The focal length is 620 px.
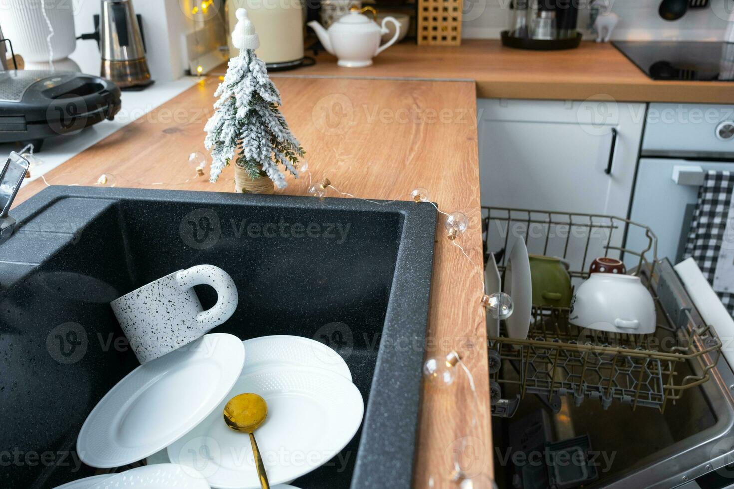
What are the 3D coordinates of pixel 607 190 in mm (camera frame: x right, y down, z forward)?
(644, -144, 1655)

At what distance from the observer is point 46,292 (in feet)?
2.37

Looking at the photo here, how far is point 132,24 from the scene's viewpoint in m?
1.49

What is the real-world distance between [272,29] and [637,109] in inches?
38.2

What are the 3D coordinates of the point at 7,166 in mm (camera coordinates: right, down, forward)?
(-447, -96, 768)

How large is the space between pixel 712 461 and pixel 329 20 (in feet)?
5.62

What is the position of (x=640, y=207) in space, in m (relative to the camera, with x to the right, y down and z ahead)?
(0.73, -0.10, 1.65)

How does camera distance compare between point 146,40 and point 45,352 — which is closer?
point 45,352

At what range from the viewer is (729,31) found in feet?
6.81

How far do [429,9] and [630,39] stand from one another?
2.34ft

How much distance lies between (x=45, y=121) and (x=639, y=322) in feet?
3.40

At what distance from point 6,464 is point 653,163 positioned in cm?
153

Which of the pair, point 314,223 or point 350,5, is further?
point 350,5

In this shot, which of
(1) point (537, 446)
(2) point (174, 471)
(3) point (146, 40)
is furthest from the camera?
(3) point (146, 40)

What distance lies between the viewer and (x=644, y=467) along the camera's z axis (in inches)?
33.4

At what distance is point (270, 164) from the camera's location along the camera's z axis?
2.75ft

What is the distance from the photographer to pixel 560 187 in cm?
168

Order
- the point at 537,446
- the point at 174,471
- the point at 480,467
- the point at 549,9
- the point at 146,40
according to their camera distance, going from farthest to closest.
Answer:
the point at 549,9
the point at 146,40
the point at 537,446
the point at 174,471
the point at 480,467

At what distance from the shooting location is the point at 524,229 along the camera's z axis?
175 centimetres

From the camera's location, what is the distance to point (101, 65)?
157cm

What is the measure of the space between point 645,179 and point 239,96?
122cm

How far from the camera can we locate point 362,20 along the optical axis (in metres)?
1.71

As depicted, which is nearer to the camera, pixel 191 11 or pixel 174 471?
pixel 174 471
